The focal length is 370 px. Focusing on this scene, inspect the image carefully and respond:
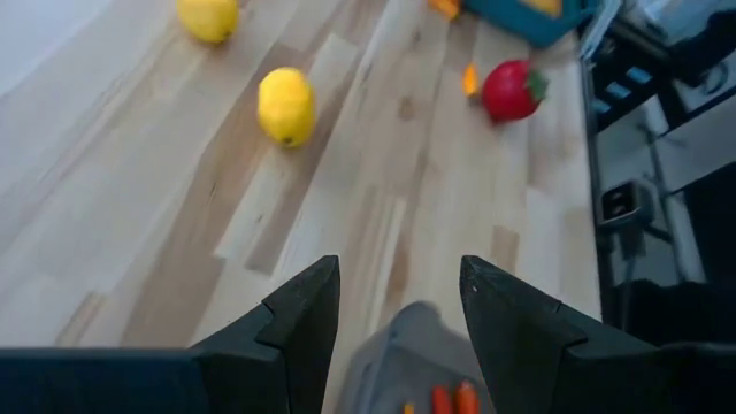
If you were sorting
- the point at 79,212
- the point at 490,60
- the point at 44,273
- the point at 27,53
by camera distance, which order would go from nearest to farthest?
the point at 44,273 → the point at 79,212 → the point at 27,53 → the point at 490,60

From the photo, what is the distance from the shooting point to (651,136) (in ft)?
7.555

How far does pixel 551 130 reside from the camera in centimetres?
47.8

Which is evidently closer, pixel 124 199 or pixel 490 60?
pixel 124 199

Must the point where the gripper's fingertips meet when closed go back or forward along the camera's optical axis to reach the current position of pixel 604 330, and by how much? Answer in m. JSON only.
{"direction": "back", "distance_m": 0.046}

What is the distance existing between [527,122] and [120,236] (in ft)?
1.456

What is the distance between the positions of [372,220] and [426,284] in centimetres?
7.2

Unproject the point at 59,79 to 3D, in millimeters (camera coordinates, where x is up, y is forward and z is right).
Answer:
(98, 278, -235)

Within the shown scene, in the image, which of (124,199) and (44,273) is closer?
(44,273)

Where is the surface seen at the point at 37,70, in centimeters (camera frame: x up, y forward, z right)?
(10.4, 27.5, -24.8)

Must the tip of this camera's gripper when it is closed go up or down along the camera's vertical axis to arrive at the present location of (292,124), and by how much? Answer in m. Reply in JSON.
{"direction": "up", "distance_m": 0.086}

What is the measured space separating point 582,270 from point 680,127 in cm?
288.5

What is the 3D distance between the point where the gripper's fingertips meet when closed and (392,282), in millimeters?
200

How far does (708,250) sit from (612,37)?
1.768 m

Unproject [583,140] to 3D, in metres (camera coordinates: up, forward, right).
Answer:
(0.092, 0.494, 0.285)

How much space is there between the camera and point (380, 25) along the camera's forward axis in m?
0.446

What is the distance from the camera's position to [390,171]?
35.4 cm

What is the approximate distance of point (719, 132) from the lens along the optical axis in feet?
8.065

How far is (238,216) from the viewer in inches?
11.13

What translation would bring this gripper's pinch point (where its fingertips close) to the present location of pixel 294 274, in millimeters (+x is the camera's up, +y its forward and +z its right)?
(-29, 170, -67)

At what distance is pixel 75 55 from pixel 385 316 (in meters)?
0.319

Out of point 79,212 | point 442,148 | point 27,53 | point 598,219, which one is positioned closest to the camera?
point 79,212

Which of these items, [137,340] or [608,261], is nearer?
[137,340]

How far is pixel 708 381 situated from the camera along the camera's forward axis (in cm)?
3.7

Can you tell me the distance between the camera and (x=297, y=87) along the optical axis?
295 mm

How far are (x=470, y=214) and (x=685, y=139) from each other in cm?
292.3

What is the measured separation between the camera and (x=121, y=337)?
0.224 m
